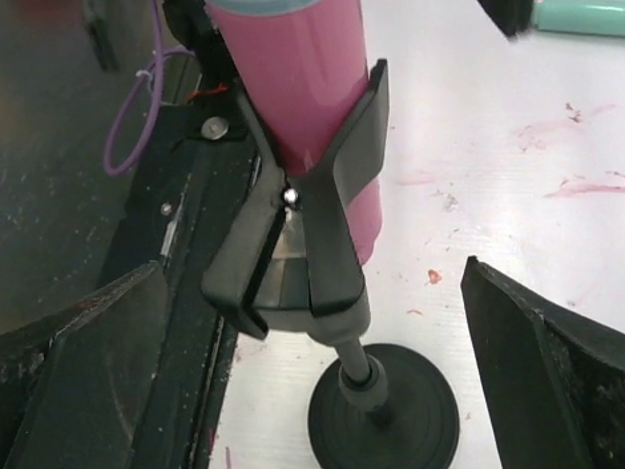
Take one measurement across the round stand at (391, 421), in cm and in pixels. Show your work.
True span ≈ 10.8 cm
Opposite edges: (317, 459), (451, 391)
Span in the image = √((451 - 317)² + (459 - 391)²) = 150 px
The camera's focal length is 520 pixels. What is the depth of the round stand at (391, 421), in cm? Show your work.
Depth = focal length × true span / span in the image = 520 × 10.8 / 150 = 37.4 cm
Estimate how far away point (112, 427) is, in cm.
11.2
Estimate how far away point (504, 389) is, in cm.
11.4
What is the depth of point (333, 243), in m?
0.121
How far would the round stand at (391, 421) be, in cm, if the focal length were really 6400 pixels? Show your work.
Depth = focal length × true span / span in the image = 6400 × 10.8 / 150 = 460.8 cm
